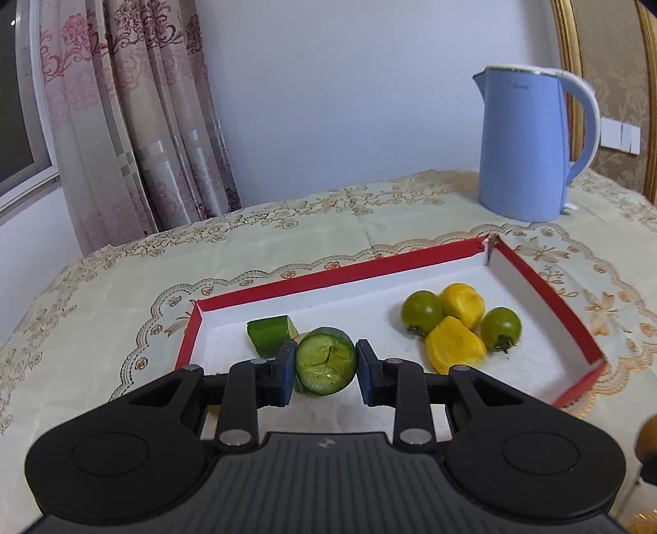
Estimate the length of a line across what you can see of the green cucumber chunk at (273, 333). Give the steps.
True size ≈ 3.7 cm
Endpoints: (252, 344), (293, 323)
Size in the image = √((293 - 252)² + (344 - 323)²) = 46 px
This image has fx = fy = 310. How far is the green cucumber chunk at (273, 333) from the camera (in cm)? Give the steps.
Depth = focal length · true size / size in the image = 310 · 3.7 / 46 = 24.9 cm
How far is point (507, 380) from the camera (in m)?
0.192
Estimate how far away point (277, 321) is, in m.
0.243
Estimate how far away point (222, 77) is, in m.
1.004
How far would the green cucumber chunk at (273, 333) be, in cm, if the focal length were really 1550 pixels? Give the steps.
Depth = focal length · true size / size in the image = 1550 · 3.7 / 46 = 124.7 cm
